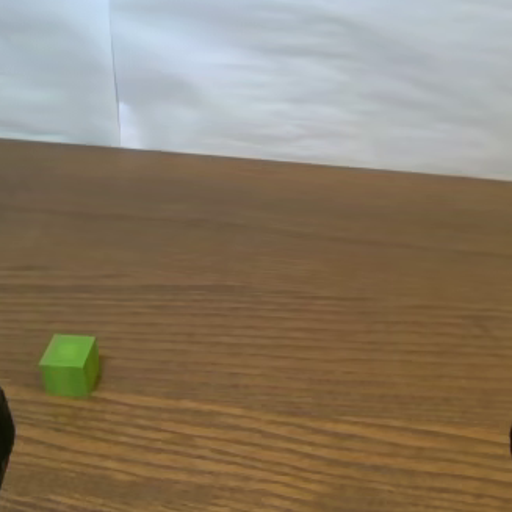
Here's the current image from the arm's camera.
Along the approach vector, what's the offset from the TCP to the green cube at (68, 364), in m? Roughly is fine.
Roughly 0.16m.
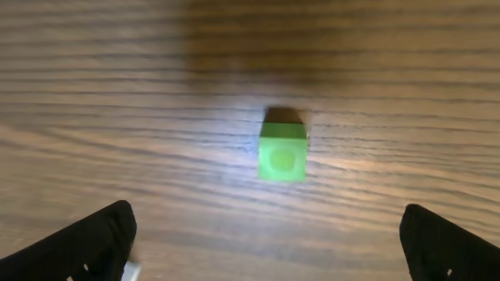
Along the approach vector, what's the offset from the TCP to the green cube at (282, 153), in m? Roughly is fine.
Roughly 0.05m.
